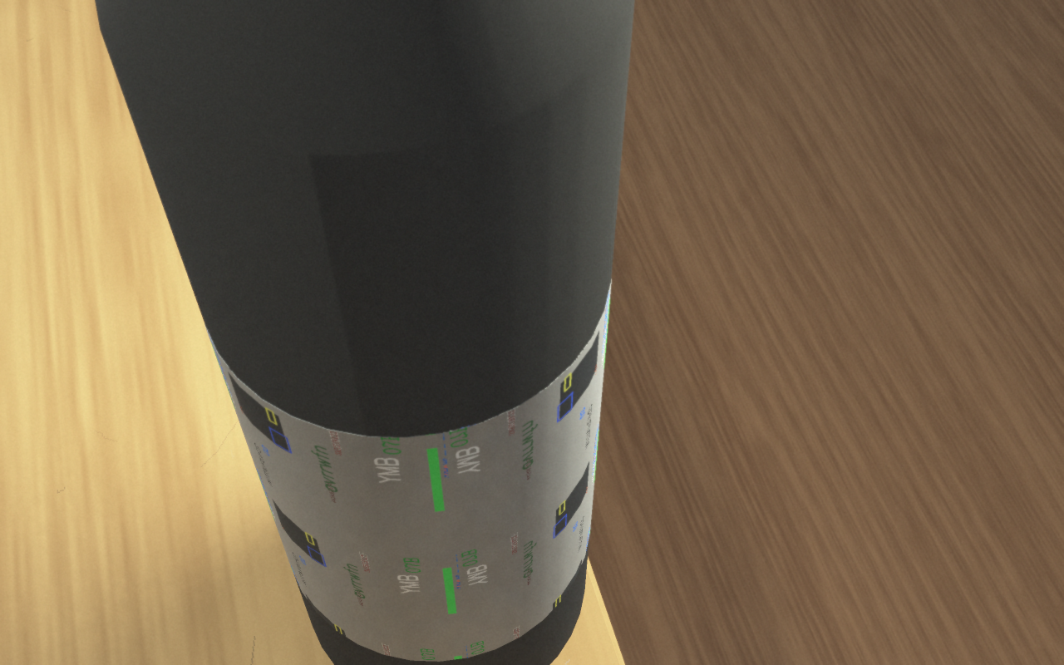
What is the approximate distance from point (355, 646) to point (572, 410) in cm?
11.6

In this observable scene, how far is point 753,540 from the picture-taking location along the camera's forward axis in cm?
129.4

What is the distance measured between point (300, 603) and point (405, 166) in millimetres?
238

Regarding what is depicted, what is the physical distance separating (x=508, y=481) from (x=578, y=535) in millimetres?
65

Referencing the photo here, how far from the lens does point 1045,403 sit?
4.579ft

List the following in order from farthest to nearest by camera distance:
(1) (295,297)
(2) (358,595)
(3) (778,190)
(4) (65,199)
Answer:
(3) (778,190), (4) (65,199), (2) (358,595), (1) (295,297)

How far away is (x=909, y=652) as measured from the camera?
122.1cm

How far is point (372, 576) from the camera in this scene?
29.2cm

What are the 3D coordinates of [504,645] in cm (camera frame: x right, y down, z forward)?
(-0.7, 8.5, 33.5)

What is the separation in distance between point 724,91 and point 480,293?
60.99 inches

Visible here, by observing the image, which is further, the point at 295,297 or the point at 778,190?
the point at 778,190

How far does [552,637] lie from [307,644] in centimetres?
7.7

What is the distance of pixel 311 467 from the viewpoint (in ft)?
0.842

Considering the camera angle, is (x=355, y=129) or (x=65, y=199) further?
(x=65, y=199)

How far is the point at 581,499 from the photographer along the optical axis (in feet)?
1.015

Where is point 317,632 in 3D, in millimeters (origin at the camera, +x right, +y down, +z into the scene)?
(-63, 89, 364)

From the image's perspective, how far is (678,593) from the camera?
1258 millimetres

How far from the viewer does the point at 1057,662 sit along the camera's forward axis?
47.85 inches

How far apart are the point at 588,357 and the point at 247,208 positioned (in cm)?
9.0

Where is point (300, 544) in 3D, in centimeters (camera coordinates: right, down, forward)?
(-5.6, 5.2, 30.1)

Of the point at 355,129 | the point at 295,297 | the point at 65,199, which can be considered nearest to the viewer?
the point at 355,129

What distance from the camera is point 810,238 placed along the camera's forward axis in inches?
60.66
